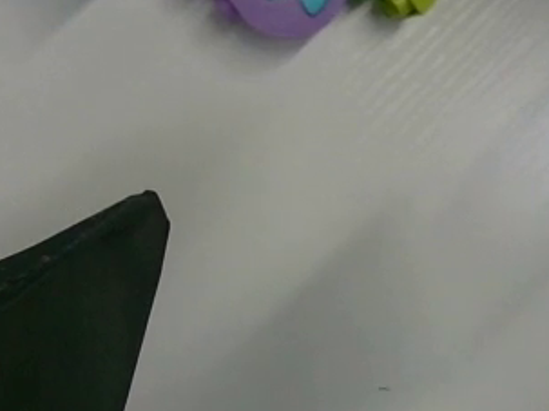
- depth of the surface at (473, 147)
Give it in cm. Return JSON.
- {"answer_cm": 26.5}
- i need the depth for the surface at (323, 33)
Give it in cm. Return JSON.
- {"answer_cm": 25.4}
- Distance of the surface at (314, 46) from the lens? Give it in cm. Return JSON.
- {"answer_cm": 25.5}
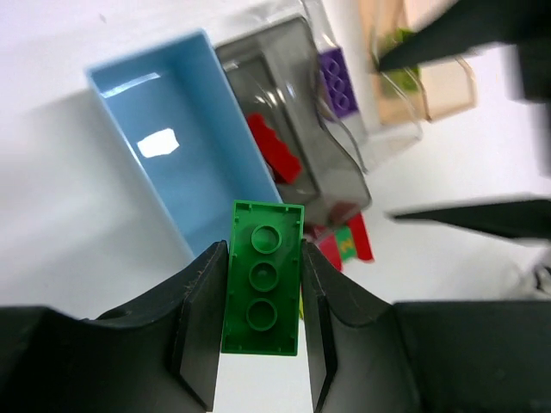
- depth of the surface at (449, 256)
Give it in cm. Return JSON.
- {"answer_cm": 45.5}
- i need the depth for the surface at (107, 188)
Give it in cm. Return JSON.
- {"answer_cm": 25.1}
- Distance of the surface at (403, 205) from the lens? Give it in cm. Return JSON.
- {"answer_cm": 40.3}
